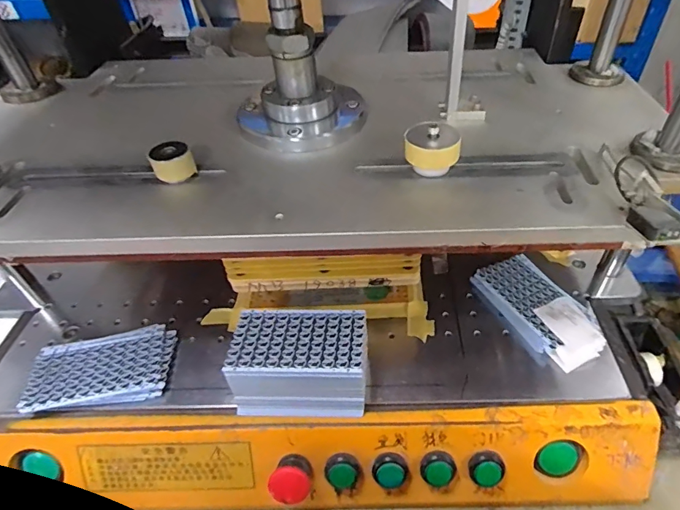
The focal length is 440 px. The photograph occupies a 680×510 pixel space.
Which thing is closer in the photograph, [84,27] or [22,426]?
[22,426]

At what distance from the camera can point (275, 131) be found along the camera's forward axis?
0.455 m

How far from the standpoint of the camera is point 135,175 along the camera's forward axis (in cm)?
42.8

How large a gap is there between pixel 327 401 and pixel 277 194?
18.9 cm

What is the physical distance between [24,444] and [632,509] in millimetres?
564

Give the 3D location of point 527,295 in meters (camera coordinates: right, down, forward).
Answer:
(0.204, 0.044, 0.457)

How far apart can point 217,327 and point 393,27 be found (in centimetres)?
58.9

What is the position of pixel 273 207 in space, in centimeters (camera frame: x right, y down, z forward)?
(-5.5, -4.0, 37.2)

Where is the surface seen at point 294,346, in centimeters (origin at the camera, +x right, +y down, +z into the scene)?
(-3.8, 7.8, 38.0)

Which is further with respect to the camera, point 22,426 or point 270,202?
point 22,426

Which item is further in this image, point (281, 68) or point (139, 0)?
point (139, 0)

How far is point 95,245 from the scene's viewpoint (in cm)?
36.8

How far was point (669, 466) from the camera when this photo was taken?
410 millimetres

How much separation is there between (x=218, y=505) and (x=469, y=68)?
0.568 metres

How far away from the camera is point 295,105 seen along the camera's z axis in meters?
0.450

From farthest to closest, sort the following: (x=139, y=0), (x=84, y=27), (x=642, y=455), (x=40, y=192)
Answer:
(x=139, y=0)
(x=84, y=27)
(x=40, y=192)
(x=642, y=455)

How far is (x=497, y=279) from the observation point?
1.570 ft

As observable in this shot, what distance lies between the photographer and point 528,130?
42.7 cm

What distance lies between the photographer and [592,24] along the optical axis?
59.60 inches

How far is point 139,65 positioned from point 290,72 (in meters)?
0.310

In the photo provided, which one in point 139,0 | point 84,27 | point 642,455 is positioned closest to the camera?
point 642,455

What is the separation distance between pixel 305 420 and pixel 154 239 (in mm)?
203

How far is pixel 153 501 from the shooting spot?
0.428 metres
